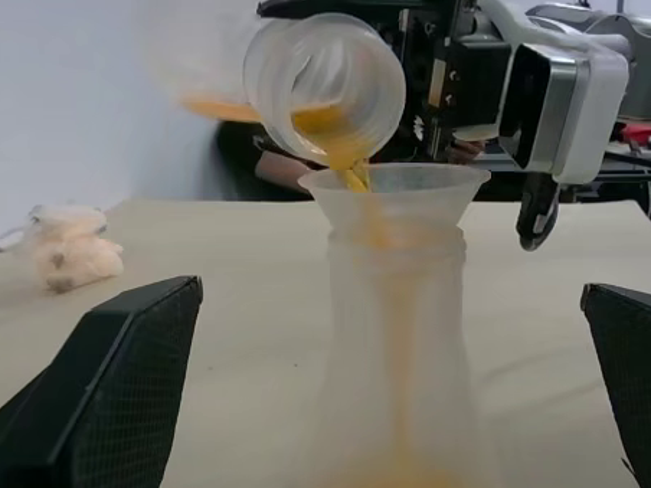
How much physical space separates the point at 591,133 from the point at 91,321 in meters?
0.18

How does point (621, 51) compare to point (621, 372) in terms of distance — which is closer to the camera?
point (621, 372)

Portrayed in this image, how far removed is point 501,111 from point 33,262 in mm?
516

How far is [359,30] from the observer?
18.5 centimetres

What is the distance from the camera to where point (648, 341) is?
0.08 m

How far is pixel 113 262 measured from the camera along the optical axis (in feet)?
1.94

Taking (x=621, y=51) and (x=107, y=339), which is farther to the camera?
(x=621, y=51)

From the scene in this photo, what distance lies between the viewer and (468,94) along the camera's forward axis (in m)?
0.21

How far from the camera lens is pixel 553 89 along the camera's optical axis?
0.19 m

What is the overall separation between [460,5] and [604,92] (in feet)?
0.20

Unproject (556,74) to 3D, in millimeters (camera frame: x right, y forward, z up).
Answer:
(76, 186, 56)

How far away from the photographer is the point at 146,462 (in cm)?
7.4

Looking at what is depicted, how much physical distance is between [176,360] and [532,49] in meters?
0.17

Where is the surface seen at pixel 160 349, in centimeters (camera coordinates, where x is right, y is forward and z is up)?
(-2.3, 8.0, -1.5)

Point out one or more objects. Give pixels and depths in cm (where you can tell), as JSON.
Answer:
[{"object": "small clear funnel", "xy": [392, 192]}, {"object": "crumpled white wad", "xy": [71, 255], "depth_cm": 56.7}]

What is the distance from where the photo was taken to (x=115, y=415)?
6.6cm

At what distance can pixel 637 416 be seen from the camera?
8.0 cm

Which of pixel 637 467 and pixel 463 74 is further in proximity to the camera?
pixel 463 74
